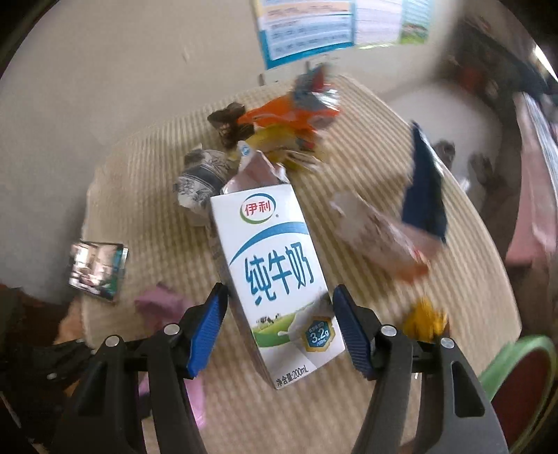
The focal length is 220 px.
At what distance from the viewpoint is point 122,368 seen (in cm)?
5.0

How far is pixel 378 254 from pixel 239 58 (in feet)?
1.772

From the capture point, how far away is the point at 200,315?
8.6 centimetres

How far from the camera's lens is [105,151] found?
1.126 ft

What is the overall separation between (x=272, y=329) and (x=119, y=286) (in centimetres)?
21.2

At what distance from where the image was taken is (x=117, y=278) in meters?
0.202

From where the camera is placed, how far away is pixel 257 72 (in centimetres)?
45.6

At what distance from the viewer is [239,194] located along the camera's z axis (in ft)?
0.376

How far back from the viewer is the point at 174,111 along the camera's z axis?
1.332 ft

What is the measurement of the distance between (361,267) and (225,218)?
13.4 centimetres

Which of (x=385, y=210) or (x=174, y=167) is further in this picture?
(x=174, y=167)

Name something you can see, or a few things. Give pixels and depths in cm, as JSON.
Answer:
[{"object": "orange wrapper", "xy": [289, 112], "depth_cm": 18.8}, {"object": "pink wrapper", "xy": [161, 300], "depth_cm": 18.8}, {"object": "milk carton", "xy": [275, 271], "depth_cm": 11.0}, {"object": "yellow wrapper", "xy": [423, 319], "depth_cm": 13.7}, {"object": "paper cup", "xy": [200, 182], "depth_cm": 19.8}]

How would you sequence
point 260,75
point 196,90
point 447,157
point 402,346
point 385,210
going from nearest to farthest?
point 402,346
point 385,210
point 196,90
point 260,75
point 447,157

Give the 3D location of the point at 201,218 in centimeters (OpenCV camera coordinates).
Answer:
(-8.0, -1.8, 20.9)

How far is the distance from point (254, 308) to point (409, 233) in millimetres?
144

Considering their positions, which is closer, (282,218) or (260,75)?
(282,218)

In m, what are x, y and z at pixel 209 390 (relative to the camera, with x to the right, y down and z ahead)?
(-0.066, 0.146, 0.155)

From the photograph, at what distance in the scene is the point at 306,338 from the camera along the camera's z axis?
0.107 m
